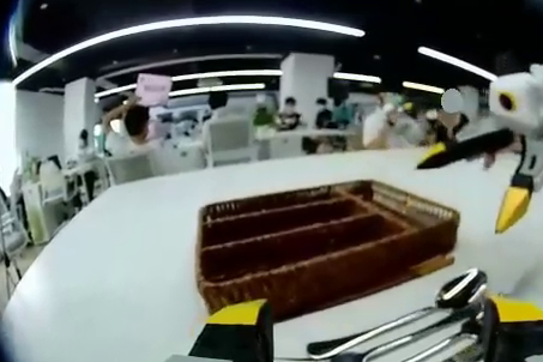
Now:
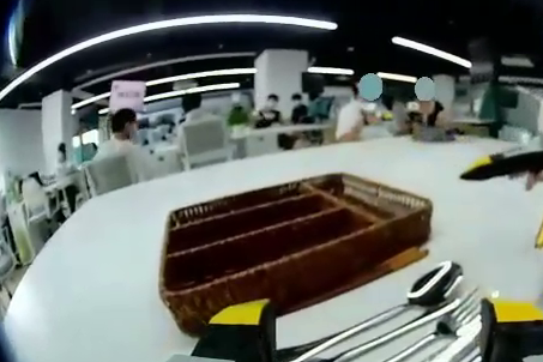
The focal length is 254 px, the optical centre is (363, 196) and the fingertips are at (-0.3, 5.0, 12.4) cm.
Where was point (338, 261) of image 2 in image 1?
[370, 263]
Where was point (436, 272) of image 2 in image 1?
[463, 278]
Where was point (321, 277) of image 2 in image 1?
[355, 277]
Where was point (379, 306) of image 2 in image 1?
[409, 306]
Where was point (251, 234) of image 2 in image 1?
[287, 233]
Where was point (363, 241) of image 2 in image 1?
[395, 246]
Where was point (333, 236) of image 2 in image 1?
[366, 240]
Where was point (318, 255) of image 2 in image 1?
[352, 257]
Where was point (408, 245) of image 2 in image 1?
[435, 252]
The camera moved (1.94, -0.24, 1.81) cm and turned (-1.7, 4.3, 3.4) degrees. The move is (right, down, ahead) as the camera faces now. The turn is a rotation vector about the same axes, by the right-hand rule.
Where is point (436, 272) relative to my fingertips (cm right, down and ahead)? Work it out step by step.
In image 1: (463, 278)
Lens distortion: too large to triangulate
Depth ≈ 24.2 cm
Right of the camera ≈ 7.4 cm
Down from the camera ≈ 7.8 cm
From the fingertips = (right, down, depth) - fingertips = (7.4, 7.8, 24.2) - (-0.3, 5.0, 12.4) = (7.7, 2.8, 11.8) cm
Between the fingers? no
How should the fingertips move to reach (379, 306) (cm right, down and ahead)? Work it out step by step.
In image 1: (409, 306)
Lens distortion: too large to triangulate
Depth ≈ 23.0 cm
Right of the camera ≈ 1.5 cm
Down from the camera ≈ 10.7 cm
From the fingertips = (right, down, depth) - fingertips = (1.5, 10.7, 23.0) - (-0.3, 5.0, 12.4) = (1.8, 5.7, 10.6) cm
Between the fingers? no
